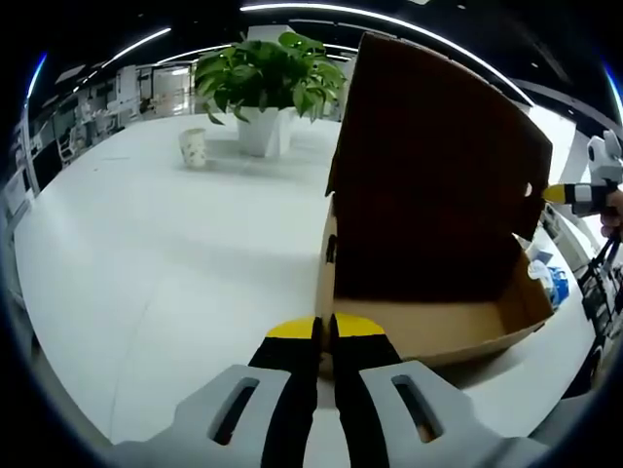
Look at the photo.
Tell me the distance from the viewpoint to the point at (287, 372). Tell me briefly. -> I'd say 0.058 m.
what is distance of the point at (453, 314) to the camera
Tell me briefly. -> Maybe 0.194 m.
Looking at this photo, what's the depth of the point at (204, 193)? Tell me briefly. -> Somewhere near 0.332 m.
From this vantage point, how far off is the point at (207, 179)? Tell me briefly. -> Close to 0.369 m.
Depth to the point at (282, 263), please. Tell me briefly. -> It's roughly 0.244 m from the lens.
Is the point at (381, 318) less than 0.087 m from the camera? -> nope
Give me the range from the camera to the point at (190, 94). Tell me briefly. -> I'd estimate 3.599 m.
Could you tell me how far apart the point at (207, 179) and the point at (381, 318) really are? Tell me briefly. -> About 0.390 m.
